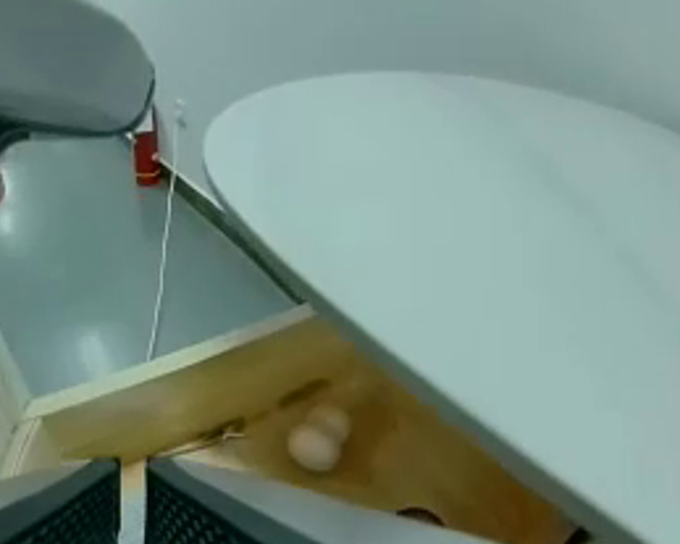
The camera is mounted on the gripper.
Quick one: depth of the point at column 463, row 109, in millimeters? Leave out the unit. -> 332
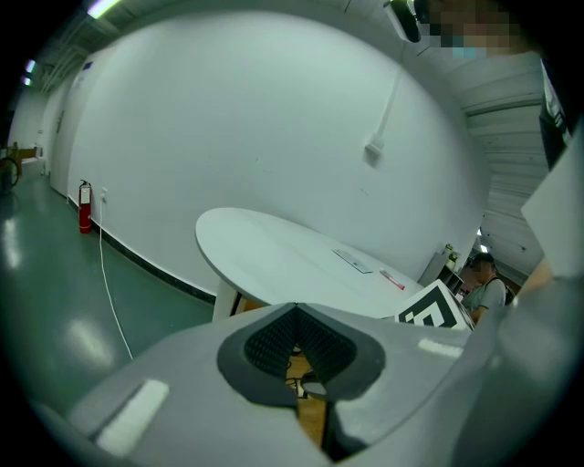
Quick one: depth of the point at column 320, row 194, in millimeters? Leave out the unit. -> 684
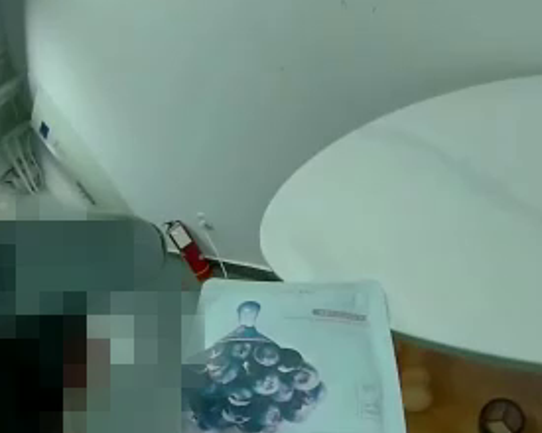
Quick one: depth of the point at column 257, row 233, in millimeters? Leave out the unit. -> 1418
